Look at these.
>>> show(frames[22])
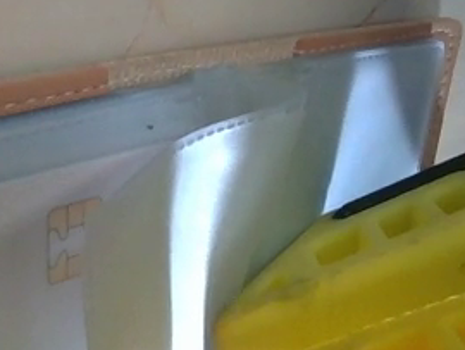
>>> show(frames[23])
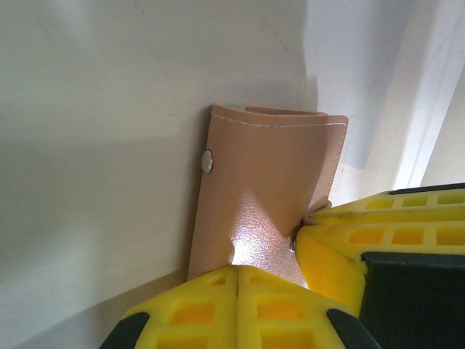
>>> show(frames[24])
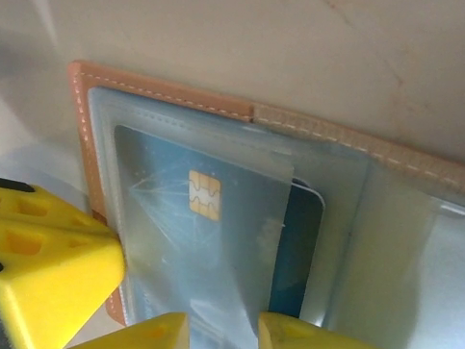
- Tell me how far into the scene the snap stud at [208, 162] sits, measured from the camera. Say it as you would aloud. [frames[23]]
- Eight centimetres.
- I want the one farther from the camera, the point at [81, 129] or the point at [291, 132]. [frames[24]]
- The point at [81, 129].
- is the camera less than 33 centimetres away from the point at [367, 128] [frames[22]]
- Yes.
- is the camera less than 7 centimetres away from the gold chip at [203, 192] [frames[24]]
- No.
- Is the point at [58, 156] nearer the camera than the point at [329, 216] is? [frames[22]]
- Yes.
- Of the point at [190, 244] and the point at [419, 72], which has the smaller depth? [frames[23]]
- The point at [190, 244].
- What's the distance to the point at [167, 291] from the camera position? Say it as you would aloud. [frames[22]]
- Eleven centimetres.
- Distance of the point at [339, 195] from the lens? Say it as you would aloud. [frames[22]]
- Fifteen centimetres.
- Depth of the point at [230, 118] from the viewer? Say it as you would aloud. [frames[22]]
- Eleven centimetres.
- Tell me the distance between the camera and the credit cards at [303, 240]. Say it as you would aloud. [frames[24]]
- Eight centimetres.
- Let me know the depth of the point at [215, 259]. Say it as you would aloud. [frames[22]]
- Twelve centimetres.
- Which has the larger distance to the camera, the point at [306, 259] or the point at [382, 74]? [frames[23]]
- The point at [382, 74].
